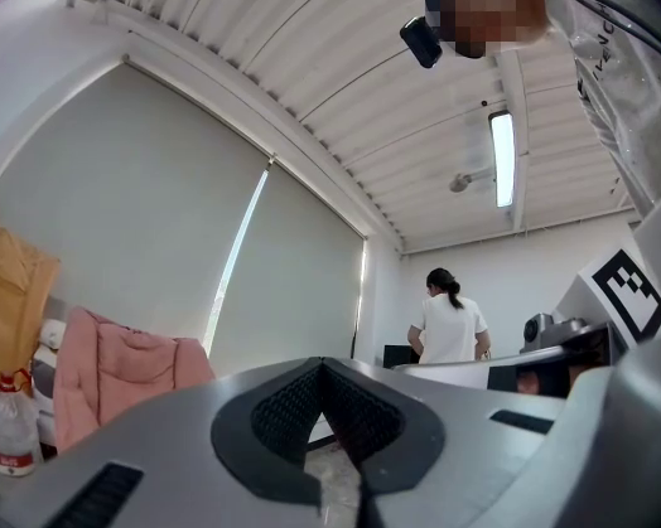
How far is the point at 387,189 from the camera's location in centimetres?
230.9

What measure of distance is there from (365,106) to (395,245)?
7.036 feet

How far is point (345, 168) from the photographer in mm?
2099

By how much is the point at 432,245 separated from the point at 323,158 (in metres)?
2.252

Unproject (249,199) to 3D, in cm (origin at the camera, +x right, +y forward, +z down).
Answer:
(-64.2, 139.5, -51.6)

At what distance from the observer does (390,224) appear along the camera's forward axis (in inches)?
114.27

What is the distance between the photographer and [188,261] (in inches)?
38.54

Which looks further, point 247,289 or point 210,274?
point 247,289

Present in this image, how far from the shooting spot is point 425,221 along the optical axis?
2.726m

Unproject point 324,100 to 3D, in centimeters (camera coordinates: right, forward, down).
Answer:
(-3.2, 140.2, -147.6)

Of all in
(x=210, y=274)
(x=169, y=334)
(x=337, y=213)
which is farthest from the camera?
(x=337, y=213)

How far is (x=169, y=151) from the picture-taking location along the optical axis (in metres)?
0.925

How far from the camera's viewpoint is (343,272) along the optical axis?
2.218 meters

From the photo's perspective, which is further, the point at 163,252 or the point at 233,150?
the point at 233,150

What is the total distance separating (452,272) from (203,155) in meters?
3.369

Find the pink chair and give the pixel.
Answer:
(107, 369)

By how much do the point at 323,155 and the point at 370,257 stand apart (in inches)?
57.25

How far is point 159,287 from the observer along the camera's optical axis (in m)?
0.821
